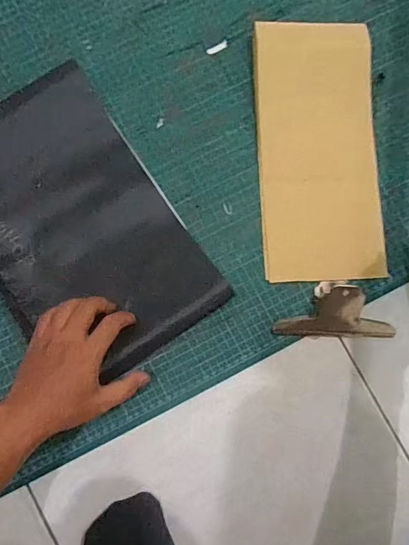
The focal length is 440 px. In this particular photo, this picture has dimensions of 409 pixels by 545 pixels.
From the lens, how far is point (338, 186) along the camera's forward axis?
0.518 m

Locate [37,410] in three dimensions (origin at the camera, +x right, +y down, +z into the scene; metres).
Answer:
(-0.153, 0.126, 0.387)

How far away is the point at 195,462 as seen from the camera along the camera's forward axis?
0.498 metres

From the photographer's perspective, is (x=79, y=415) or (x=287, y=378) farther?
(x=287, y=378)

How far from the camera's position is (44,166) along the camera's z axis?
1.672 ft

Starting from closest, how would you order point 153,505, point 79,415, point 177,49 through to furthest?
point 79,415, point 153,505, point 177,49

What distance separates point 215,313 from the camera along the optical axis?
51.6 cm

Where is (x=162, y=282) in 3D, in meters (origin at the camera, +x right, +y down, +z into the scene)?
(-0.050, 0.012, 0.515)

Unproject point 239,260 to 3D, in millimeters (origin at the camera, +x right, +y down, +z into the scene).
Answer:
(42, -15, 527)

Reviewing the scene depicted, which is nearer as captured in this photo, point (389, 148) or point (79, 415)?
point (79, 415)

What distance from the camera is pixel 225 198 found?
53.7 cm

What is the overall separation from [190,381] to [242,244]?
0.575ft

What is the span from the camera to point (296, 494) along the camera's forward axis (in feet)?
1.649

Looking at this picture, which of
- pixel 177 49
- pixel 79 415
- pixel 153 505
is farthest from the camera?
pixel 177 49

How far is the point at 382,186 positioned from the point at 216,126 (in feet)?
0.718

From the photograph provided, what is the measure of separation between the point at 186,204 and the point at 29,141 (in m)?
0.199

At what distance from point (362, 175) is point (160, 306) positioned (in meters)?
0.280

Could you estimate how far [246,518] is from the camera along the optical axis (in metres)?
0.493

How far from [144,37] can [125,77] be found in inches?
2.29

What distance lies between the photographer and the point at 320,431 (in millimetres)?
512

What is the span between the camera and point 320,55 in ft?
1.719

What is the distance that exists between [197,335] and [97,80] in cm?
33.4

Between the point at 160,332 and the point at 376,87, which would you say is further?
the point at 376,87
